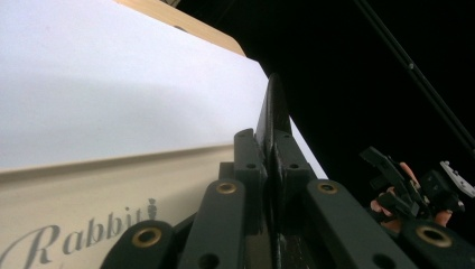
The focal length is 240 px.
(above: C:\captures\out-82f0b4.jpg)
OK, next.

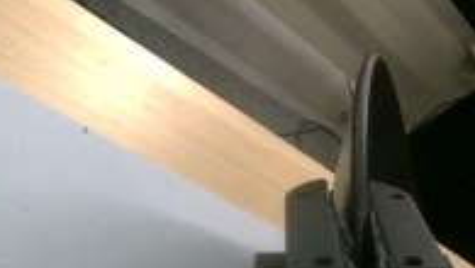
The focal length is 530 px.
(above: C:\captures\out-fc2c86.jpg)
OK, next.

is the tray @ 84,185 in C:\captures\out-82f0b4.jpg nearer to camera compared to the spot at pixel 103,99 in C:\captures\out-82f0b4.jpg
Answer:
yes
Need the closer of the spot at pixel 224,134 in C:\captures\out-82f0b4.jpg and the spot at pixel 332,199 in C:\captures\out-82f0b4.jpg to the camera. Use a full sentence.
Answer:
For the spot at pixel 224,134 in C:\captures\out-82f0b4.jpg versus the spot at pixel 332,199 in C:\captures\out-82f0b4.jpg, closer to the camera is the spot at pixel 332,199 in C:\captures\out-82f0b4.jpg.
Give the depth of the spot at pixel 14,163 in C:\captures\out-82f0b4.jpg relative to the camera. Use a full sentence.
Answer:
Measured from the camera, the spot at pixel 14,163 in C:\captures\out-82f0b4.jpg is 0.155 meters away.
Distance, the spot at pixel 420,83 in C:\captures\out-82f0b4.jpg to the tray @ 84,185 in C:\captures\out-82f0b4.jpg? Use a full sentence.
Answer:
Measured in 3D, the distance from the spot at pixel 420,83 in C:\captures\out-82f0b4.jpg to the tray @ 84,185 in C:\captures\out-82f0b4.jpg is 1.385 meters.
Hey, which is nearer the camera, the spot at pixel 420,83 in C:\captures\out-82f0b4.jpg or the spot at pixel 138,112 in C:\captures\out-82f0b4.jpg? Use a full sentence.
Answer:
In the comparison between the spot at pixel 420,83 in C:\captures\out-82f0b4.jpg and the spot at pixel 138,112 in C:\captures\out-82f0b4.jpg, the closer to the camera is the spot at pixel 138,112 in C:\captures\out-82f0b4.jpg.
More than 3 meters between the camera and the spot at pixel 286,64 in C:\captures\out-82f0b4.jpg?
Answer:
no
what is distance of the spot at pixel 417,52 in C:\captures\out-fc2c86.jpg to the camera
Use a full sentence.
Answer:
Along the camera's viewing axis, the spot at pixel 417,52 in C:\captures\out-fc2c86.jpg is 1.701 meters out.
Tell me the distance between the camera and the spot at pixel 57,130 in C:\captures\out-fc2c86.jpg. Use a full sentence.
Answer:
From the lens, the spot at pixel 57,130 in C:\captures\out-fc2c86.jpg is about 0.225 meters away.
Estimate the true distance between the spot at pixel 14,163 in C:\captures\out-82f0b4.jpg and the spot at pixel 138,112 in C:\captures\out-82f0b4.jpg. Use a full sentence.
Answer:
As the crow flies, the spot at pixel 14,163 in C:\captures\out-82f0b4.jpg to the spot at pixel 138,112 in C:\captures\out-82f0b4.jpg is 0.116 meters.
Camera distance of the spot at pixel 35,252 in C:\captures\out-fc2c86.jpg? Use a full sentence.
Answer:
The spot at pixel 35,252 in C:\captures\out-fc2c86.jpg has a depth from the camera of 0.189 meters.
